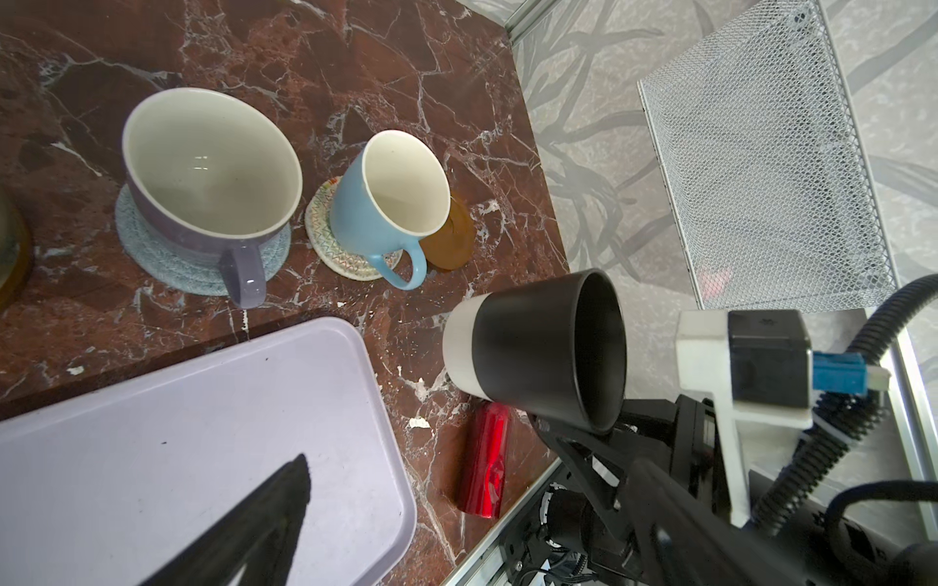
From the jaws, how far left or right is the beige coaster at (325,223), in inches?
Roughly 5.3 in left for the beige coaster at (325,223).
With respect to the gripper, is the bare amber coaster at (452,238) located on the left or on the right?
Should be left.
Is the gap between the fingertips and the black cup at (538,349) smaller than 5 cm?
No
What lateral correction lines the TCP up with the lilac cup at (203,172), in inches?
Looks like 8.1 in left.
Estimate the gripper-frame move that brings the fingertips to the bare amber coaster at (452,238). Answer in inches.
In the gripper's own frame, the offset from the fingertips to the bare amber coaster at (452,238) is 0.6 in left, 1.9 in down and 13.9 in forward.
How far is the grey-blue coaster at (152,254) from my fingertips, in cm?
Looks like 27.5 cm.
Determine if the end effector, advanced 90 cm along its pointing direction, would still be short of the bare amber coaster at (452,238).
No
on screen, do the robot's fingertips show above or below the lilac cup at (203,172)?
The robot's fingertips appear below the lilac cup at (203,172) in the 2D image.
